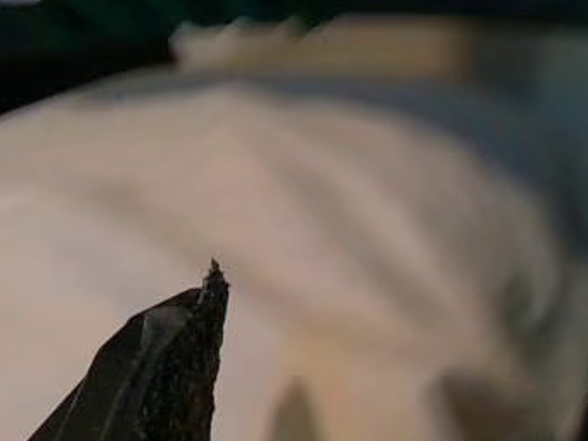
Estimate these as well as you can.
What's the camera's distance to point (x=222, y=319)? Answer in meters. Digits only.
0.110
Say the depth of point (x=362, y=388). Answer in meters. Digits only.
0.152
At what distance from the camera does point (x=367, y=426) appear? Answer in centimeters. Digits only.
14.4
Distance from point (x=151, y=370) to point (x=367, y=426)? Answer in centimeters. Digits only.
7.3
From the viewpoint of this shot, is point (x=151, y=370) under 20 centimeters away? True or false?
True
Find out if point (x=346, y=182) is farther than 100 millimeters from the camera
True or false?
True
